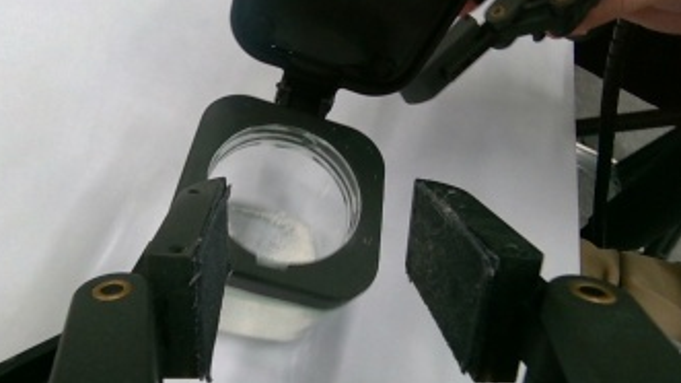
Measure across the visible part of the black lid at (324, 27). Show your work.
Actual size ≈ 7.3 cm
Edge pixels: (233, 27), (447, 27)
Size in the image = 447 − 233 = 214 px
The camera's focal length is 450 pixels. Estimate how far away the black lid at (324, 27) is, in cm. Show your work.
Distance from the camera = focal length × actual size / size in the image = 450 × 7.3 / 214 = 15.4 cm
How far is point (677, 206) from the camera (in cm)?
41.9
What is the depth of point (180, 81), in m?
0.27
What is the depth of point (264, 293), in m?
0.15
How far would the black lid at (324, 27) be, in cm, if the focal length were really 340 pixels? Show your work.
Distance from the camera = focal length × actual size / size in the image = 340 × 7.3 / 214 = 11.6 cm
